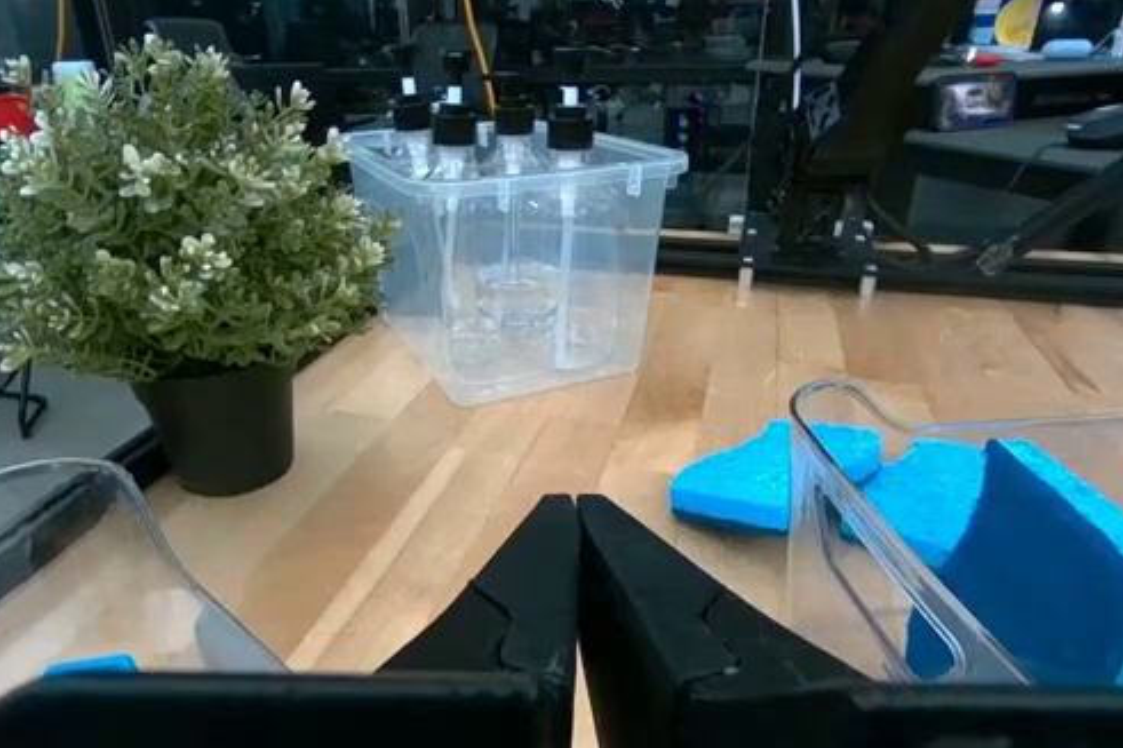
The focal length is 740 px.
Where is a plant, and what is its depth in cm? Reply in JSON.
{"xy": [172, 257], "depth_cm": 30.5}
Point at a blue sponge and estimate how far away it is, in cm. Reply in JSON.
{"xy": [1057, 570], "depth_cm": 19.8}
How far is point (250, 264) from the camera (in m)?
0.326
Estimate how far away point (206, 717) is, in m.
0.034
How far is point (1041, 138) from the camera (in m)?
1.098
